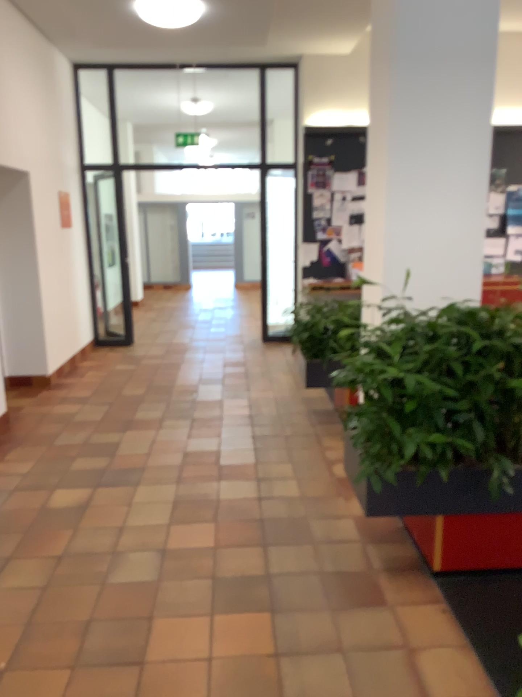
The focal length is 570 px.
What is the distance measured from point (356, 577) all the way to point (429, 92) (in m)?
2.56

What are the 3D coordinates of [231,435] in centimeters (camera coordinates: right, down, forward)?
(-22, 72, 429)

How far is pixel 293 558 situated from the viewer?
276 cm

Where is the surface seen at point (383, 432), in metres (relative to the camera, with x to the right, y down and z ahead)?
(0.55, 0.41, 2.51)

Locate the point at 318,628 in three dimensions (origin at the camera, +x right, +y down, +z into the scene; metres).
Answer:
(0.23, 1.16, 2.28)

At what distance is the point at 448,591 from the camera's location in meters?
2.51

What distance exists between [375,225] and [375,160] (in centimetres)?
37

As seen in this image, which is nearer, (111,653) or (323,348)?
(111,653)

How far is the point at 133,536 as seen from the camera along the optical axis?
117 inches

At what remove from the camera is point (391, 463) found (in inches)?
96.3

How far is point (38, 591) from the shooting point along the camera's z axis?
2.54m

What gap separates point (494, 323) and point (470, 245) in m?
1.00

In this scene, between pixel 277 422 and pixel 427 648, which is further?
pixel 277 422

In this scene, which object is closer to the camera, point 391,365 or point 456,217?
point 391,365

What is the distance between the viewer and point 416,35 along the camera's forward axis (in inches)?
121

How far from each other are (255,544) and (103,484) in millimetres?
1182

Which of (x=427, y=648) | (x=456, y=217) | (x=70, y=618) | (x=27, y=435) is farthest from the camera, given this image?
(x=27, y=435)

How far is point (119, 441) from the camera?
4227 millimetres

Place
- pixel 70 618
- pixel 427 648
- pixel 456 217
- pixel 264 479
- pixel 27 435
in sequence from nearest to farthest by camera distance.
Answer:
pixel 427 648 < pixel 70 618 < pixel 456 217 < pixel 264 479 < pixel 27 435

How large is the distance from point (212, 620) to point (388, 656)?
28.0 inches

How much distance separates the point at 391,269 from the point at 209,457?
5.79ft

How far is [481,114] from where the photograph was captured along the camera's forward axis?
10.3 feet

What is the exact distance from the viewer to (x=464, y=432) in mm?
2465
